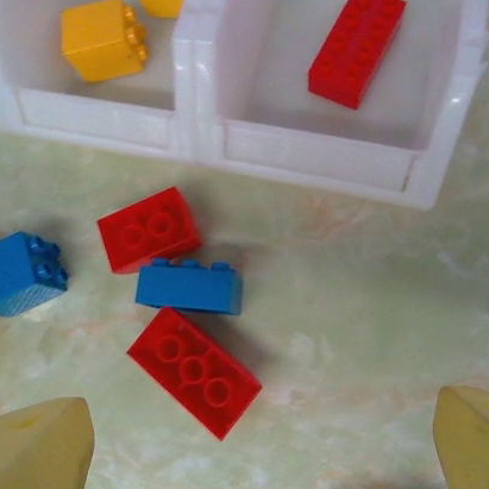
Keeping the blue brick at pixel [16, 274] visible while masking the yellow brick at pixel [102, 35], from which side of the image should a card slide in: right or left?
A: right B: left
A
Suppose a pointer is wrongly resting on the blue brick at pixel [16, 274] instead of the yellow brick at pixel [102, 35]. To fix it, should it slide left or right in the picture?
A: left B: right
B
